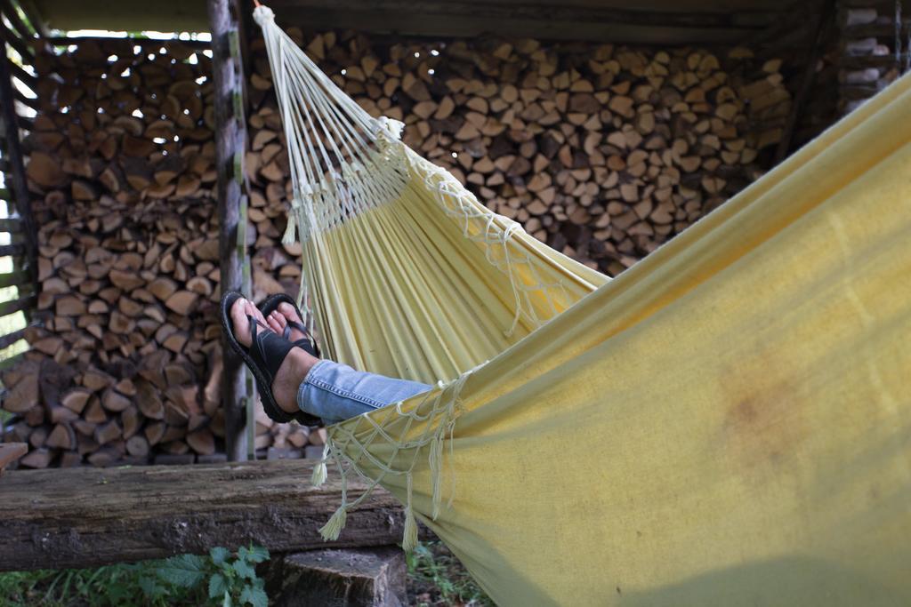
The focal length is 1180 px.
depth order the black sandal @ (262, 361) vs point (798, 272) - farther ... The black sandal @ (262, 361)
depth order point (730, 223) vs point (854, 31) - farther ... Point (854, 31)
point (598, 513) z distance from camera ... 147cm
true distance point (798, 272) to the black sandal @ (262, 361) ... 96cm
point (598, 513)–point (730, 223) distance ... 40cm
